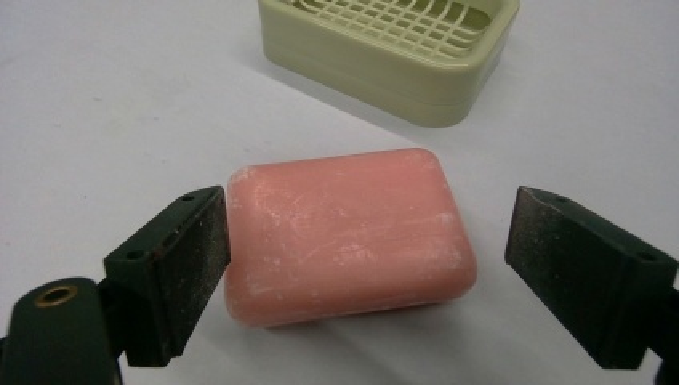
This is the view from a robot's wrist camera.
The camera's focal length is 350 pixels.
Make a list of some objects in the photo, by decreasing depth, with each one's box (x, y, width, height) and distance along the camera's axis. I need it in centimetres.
- green plastic soap dish: [259, 0, 260, 127]; 14.7 cm
- pink soap bar: [226, 149, 250, 177]; 10.7 cm

